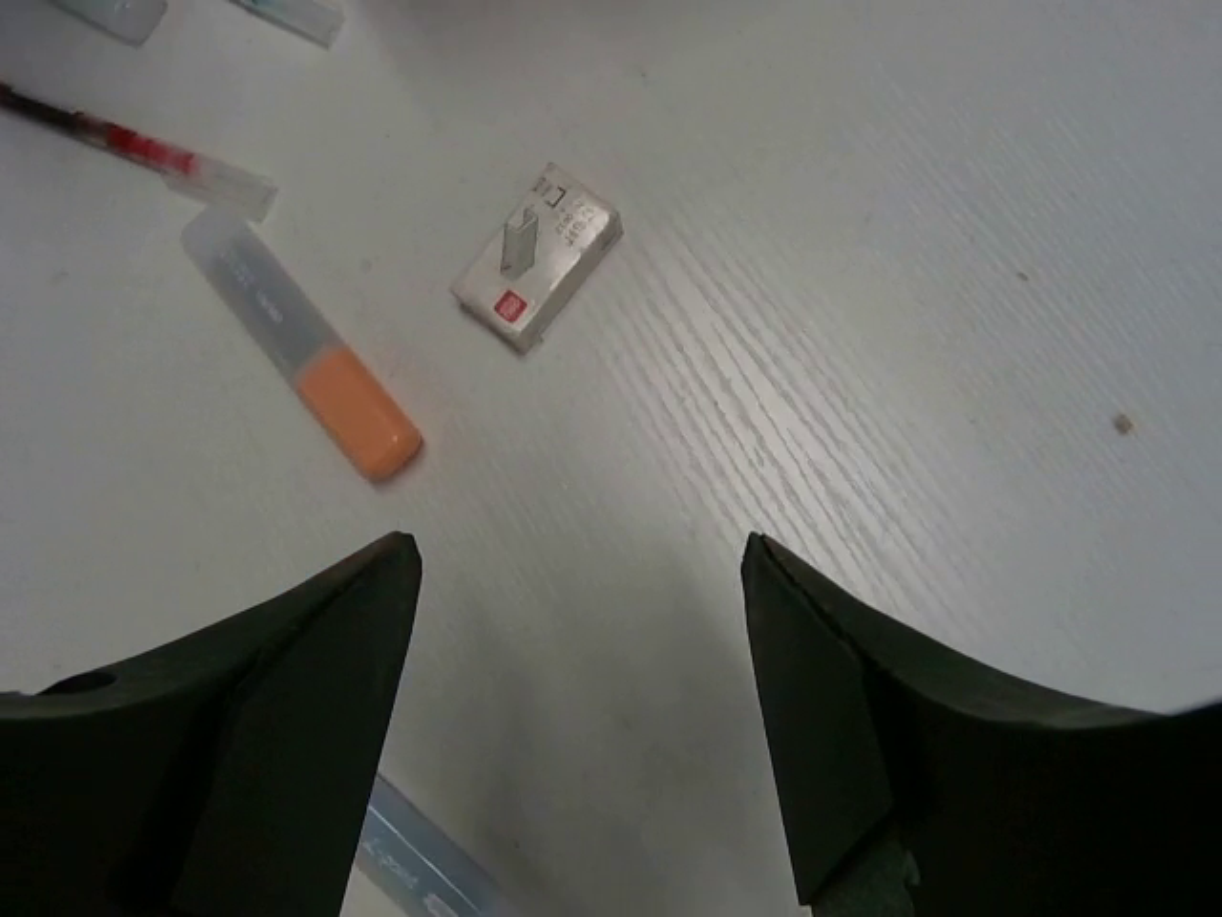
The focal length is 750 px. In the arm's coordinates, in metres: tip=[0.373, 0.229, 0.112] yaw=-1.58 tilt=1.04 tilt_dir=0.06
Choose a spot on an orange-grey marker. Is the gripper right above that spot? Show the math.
Orange-grey marker: at (363, 419)
Spot straight below the gripper: (624, 563)
Gap right in the image ≈ -0.082 m
Gap up in the image ≈ 0.045 m
Image right, in the arm's axes = (cos(yaw), sin(yaw)) = (cos(-1.58), sin(-1.58)) = (-0.009, -1.000)
Image up, in the arm's axes = (-sin(yaw), cos(yaw)) = (1.000, -0.009)
Move = gap right * image right + gap up * image up = -0.082 * (-0.009, -1.000) + 0.045 * (1.000, -0.009) = (0.046, 0.082) m
Goal = tip + move = (0.373, 0.229) + (0.046, 0.082) = (0.419, 0.311) m
Distance to move = sqrt(0.046^2 + 0.082^2) = 0.094 m
Lined up (within 0.02 m)? 0.094 >= 0.02, so no
